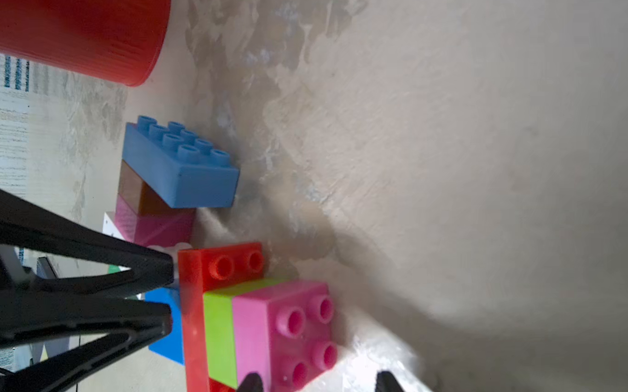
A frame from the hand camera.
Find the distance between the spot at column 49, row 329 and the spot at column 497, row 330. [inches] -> 5.6 in.
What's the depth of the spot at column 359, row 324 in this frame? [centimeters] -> 11.5 cm.
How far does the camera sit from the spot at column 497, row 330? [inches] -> 3.4 in.
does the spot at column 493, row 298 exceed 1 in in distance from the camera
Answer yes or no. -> Yes.
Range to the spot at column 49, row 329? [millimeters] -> 102 mm.
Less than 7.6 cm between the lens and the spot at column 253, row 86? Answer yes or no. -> No.
